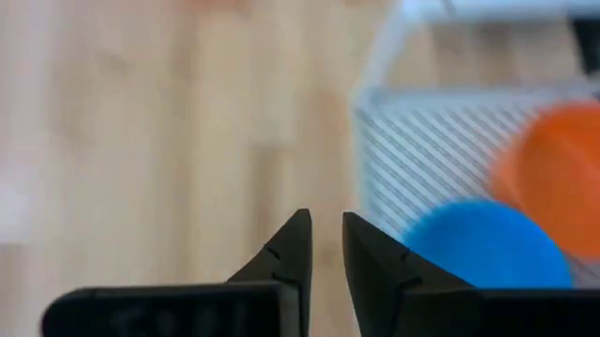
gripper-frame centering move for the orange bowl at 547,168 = right: 19.5 centimeters and down: 2.8 centimeters
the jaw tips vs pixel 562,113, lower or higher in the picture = lower
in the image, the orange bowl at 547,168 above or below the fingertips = above
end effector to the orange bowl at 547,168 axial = 14.3 centimeters
